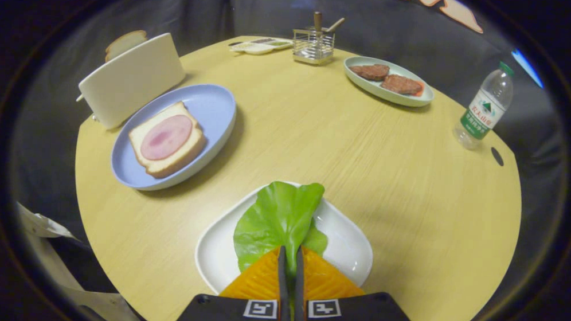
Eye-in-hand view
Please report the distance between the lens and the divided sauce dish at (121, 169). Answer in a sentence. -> I can't see the divided sauce dish here.
How far is the blue plate at (209, 108) from me, looking through this camera? Answer in a sentence. -> In this image, the depth of the blue plate at (209, 108) is roughly 273 millimetres.
What's the depth of the bread at (166, 140) in this frame? Answer in a sentence. -> Looking through the camera, the bread at (166, 140) is about 211 millimetres away.
I'd like the distance from the camera to the leafy greens. Answer in a sentence. -> The picture puts the leafy greens at a depth of 143 millimetres.
